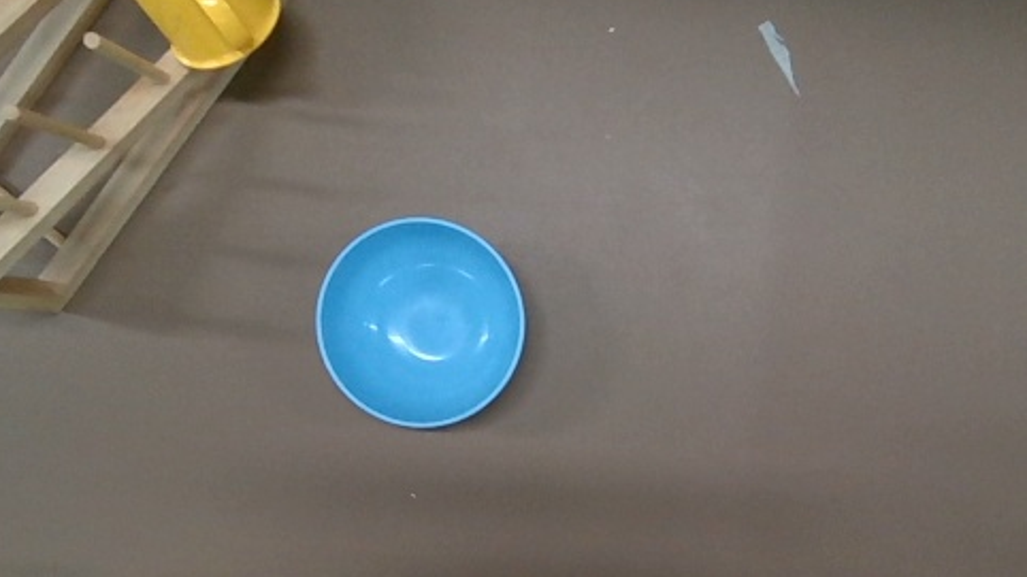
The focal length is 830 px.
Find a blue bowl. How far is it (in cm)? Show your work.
Position in the image: (422, 305)
Endpoints: (327, 275), (513, 369)
Size in pixels = √((513 − 327)² + (369 − 275)²) = 208 px
Real size ≈ 13.5 cm
Depth = focal length × real size / size in pixels = 830 × 13.5 / 208 = 53.9 cm
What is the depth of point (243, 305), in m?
0.577
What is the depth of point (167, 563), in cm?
59.4
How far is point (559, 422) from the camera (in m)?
0.579
